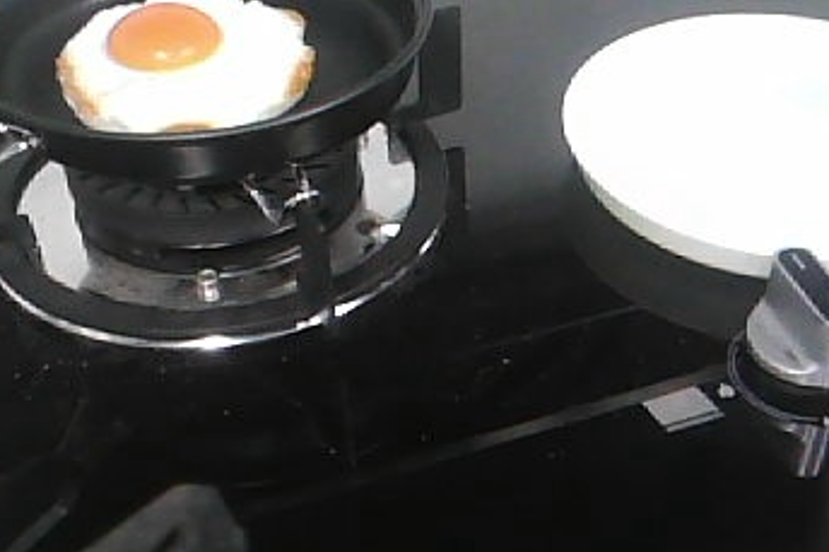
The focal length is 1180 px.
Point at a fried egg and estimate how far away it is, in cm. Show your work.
Position in the image: (196, 56)
Edge pixels: (59, 59), (314, 59)
Span in pixels = 314 - 59 = 255 px
Physical span ~ 9.0 cm
Distance = focal length * physical span / span in pixels = 1180 * 9.0 / 255 = 41.6 cm
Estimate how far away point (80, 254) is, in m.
0.438
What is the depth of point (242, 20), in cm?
44.2
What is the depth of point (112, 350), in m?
0.413
